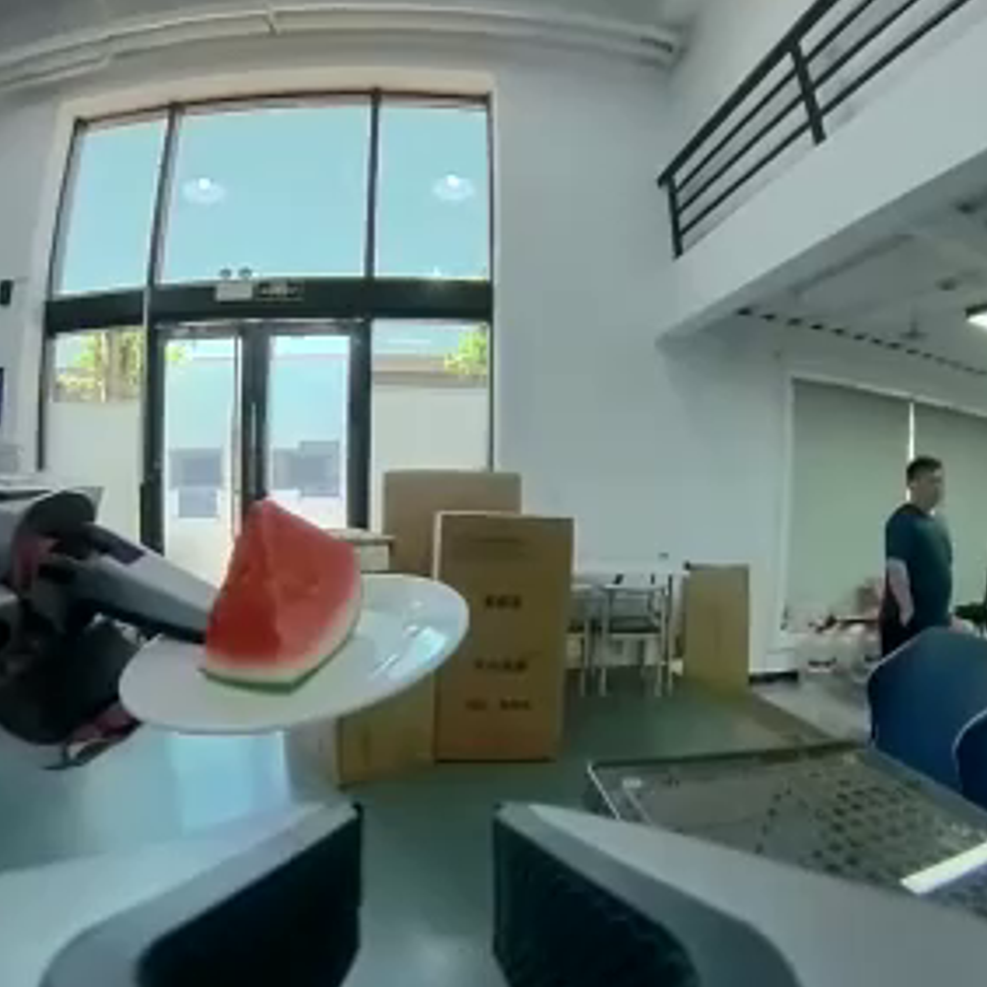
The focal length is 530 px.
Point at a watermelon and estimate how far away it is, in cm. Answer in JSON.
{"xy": [285, 596], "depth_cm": 20.5}
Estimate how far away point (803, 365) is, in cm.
370.1
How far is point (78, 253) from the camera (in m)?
3.609
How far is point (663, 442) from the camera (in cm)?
371.7
